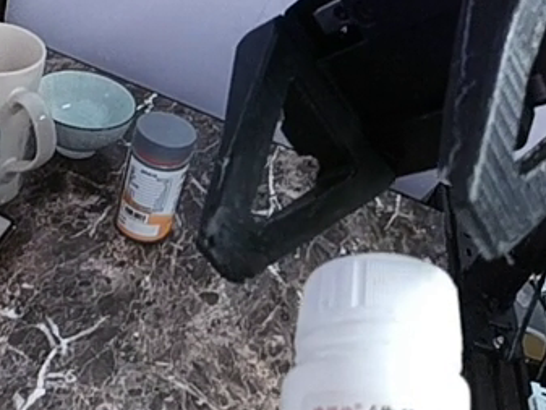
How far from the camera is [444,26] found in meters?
0.142

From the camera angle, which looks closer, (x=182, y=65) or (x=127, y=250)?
(x=127, y=250)

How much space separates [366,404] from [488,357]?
501mm

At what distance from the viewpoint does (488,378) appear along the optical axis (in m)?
0.497

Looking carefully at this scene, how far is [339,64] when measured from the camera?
16.8 cm

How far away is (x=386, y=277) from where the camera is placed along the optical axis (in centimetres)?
9.1

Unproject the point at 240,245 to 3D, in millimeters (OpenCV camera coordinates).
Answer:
(-8, 10, 134)

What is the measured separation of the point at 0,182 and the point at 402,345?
0.441 meters

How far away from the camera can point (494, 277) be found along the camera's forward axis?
0.555m

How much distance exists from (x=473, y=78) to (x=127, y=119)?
0.477 meters

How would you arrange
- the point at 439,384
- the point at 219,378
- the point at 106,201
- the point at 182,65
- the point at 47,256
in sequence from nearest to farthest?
the point at 439,384 < the point at 219,378 < the point at 47,256 < the point at 106,201 < the point at 182,65

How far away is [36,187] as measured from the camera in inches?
19.58

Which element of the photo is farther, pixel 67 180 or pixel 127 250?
pixel 67 180

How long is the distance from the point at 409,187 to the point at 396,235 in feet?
0.560

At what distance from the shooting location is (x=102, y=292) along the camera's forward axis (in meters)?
0.435

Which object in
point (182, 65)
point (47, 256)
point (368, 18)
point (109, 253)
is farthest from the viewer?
point (182, 65)

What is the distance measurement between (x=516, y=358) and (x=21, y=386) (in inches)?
18.14

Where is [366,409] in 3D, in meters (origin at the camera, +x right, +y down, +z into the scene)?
(0.013, 0.030, 0.076)

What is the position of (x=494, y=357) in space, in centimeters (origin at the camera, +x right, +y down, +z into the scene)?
(22.1, 15.7, 51.7)

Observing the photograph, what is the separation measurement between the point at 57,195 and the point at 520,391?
0.485m

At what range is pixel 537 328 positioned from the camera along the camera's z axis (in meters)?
0.574

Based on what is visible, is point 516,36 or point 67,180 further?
point 67,180

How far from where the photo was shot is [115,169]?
55.7 cm
